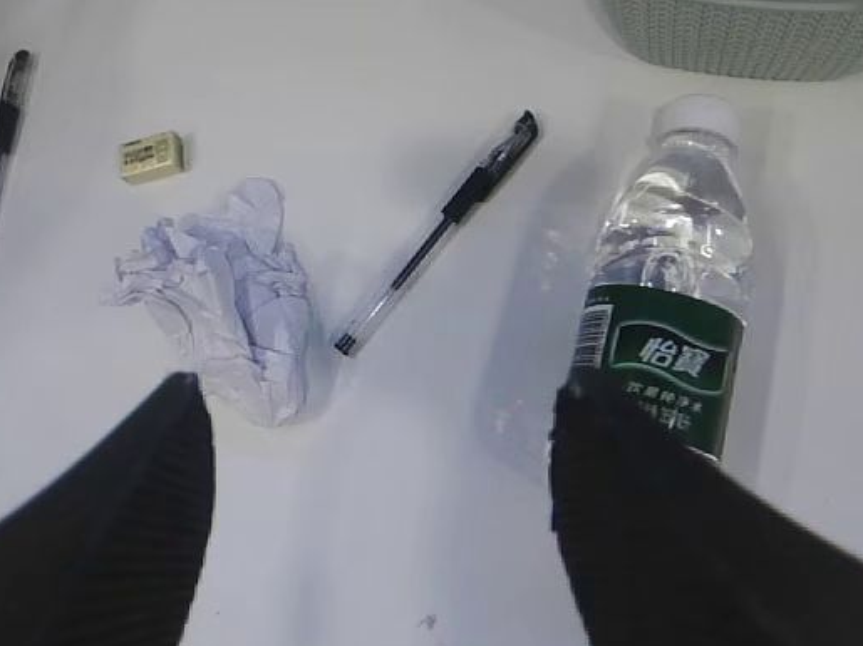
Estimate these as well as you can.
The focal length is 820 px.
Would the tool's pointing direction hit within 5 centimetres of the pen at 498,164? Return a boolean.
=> false
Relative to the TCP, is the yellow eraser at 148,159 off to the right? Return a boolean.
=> false
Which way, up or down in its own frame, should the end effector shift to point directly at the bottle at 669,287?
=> down
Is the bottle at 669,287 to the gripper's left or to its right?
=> right
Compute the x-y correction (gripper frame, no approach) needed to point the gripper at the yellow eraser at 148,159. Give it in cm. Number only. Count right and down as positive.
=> -11.8, 8.2
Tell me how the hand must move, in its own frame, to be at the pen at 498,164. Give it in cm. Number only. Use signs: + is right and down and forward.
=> 6.5, 6.7, 27.5
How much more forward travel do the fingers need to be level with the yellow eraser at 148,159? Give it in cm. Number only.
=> 32.7
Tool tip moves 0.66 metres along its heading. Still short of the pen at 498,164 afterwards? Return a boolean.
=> false
